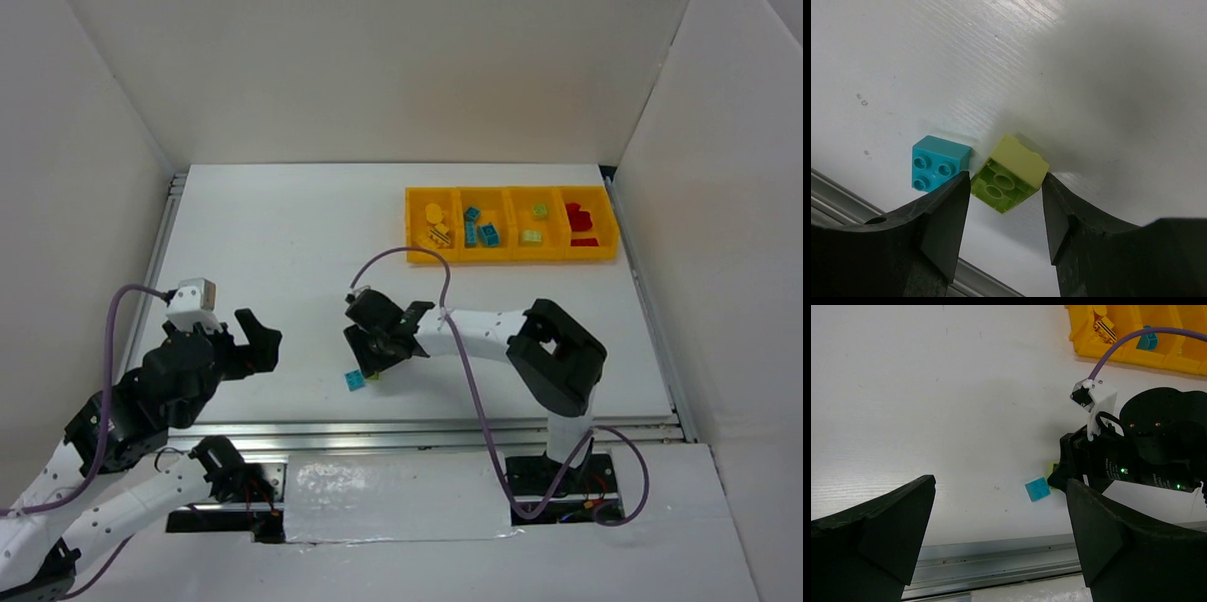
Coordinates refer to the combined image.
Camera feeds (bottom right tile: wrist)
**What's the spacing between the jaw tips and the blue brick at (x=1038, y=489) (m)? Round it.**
around 0.27 m

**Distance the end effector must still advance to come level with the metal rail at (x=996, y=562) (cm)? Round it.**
around 3 cm

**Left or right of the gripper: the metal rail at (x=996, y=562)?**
left

